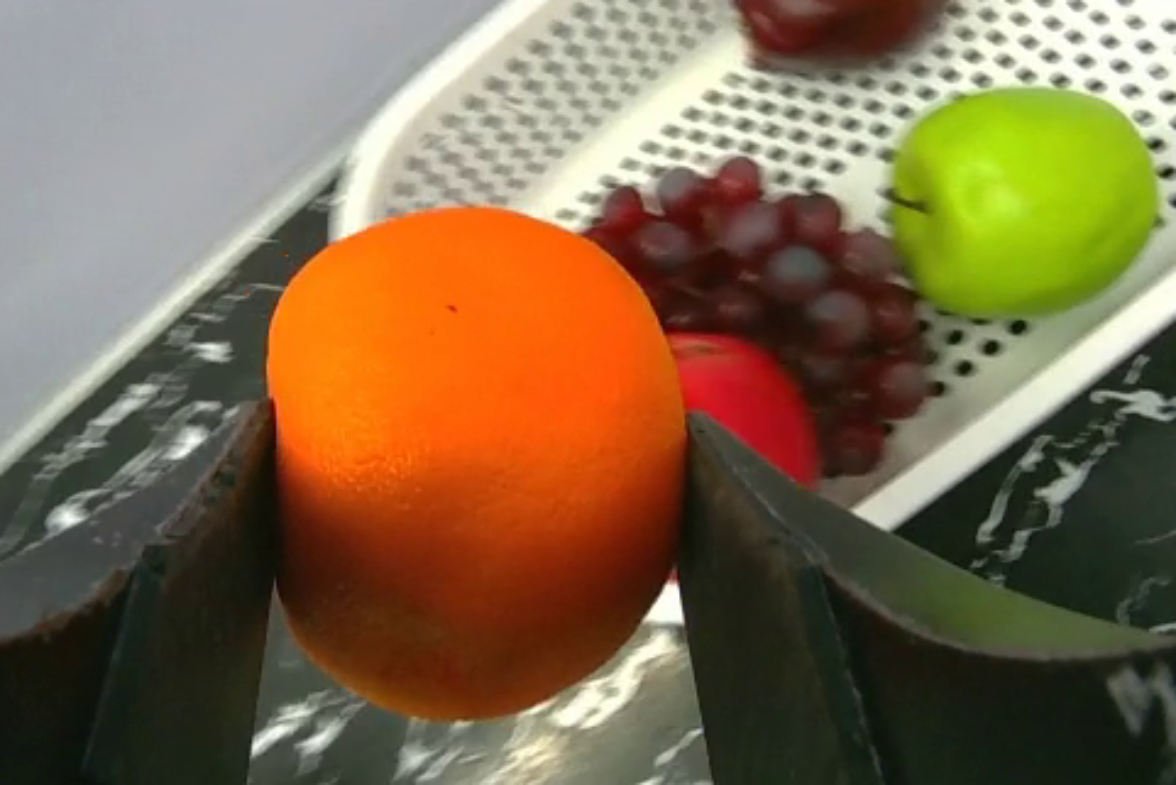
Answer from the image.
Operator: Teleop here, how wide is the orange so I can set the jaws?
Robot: roughly 2.1 in
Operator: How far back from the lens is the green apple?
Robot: roughly 11.3 in
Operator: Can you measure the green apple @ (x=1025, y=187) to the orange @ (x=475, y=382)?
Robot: roughly 9.4 in
